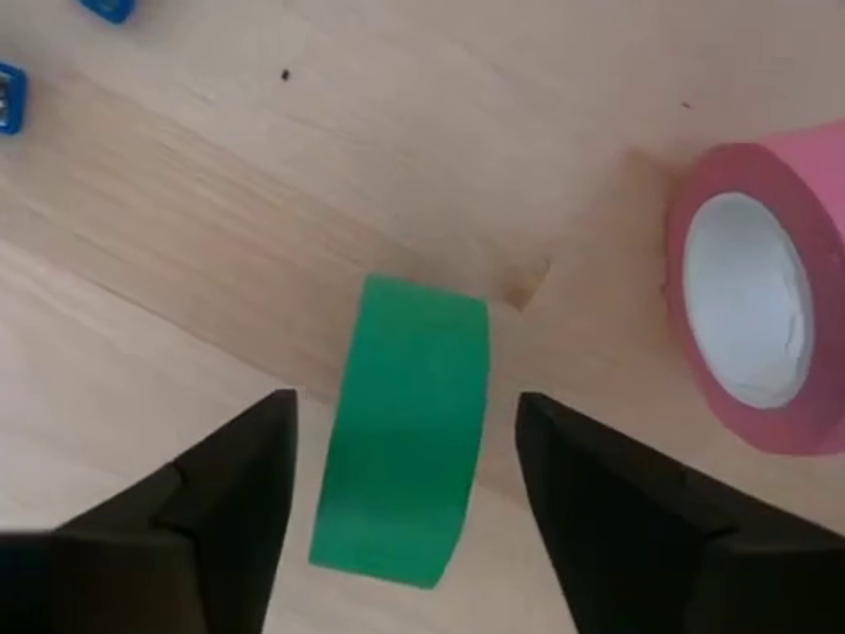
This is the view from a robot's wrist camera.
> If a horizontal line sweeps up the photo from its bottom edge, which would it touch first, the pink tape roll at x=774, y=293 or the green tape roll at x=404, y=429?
the green tape roll
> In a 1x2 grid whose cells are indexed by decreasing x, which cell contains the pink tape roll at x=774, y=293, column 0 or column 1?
column 0
